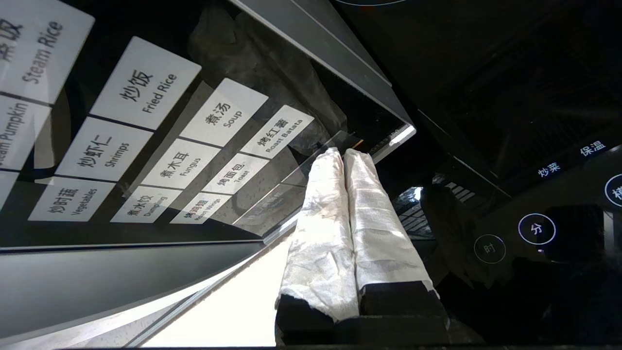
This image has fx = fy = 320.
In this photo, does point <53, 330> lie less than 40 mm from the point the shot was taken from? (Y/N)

N

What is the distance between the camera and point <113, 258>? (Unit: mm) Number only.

115

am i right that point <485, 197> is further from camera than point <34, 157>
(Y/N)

Y

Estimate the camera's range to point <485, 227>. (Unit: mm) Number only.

138

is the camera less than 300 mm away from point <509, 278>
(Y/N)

Y

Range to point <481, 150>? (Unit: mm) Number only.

145

